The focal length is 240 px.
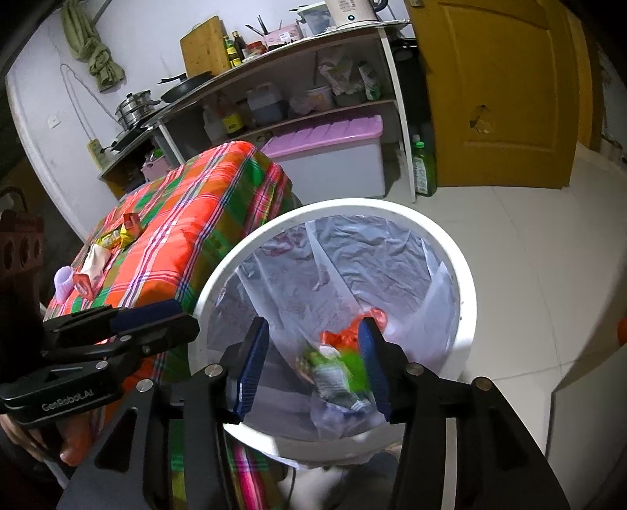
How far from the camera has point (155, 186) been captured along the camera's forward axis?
464 millimetres

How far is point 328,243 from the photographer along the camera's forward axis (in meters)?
0.29

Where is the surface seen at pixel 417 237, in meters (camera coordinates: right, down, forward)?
(0.098, -0.024, 0.209)

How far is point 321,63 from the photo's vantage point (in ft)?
2.35

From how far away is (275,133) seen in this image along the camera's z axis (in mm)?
1109

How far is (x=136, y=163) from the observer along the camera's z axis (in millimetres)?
1132

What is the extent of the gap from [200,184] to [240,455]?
0.35m

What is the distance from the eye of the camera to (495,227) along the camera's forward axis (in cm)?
71.5

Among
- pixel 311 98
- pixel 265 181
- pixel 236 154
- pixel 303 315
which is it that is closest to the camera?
pixel 303 315

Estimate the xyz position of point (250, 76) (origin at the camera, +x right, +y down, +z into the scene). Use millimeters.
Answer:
(-313, -959, 931)

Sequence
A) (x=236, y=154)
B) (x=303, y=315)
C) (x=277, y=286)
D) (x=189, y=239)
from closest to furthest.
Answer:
(x=189, y=239)
(x=277, y=286)
(x=303, y=315)
(x=236, y=154)

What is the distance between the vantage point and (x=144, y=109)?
0.91 m

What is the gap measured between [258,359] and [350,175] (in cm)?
95.5

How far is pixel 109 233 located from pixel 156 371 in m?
0.30

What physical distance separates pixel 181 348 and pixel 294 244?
172 mm

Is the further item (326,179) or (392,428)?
(326,179)

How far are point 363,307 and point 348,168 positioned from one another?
72.1 centimetres

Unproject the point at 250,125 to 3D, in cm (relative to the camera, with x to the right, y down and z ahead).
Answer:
(-32.9, -74.2, 111.2)

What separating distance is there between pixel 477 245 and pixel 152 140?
1.54m

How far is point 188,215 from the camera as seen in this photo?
0.861 ft

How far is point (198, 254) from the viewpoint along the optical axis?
0.782 feet

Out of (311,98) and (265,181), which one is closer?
(265,181)

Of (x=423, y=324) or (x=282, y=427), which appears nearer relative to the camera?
(x=282, y=427)
